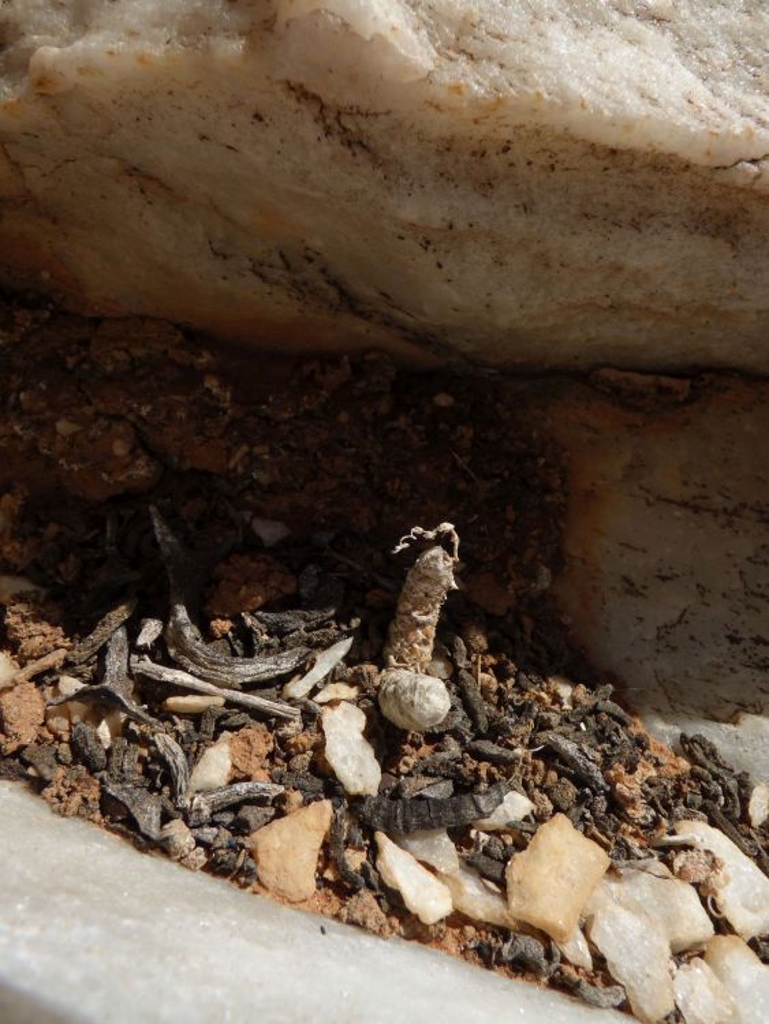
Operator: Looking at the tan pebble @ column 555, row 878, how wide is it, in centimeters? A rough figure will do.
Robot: 1 centimeter
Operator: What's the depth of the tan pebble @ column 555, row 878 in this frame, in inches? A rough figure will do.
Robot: 4 inches
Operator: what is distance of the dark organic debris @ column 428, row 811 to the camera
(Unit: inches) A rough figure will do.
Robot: 4 inches
